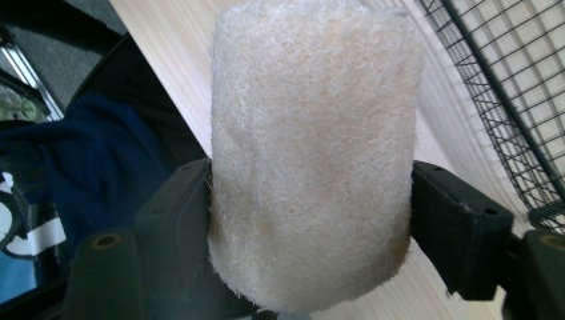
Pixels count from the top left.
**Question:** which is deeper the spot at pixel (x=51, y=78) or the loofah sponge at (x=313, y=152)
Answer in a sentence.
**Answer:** It's the spot at pixel (x=51, y=78).

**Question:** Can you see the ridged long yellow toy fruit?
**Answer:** Nope.

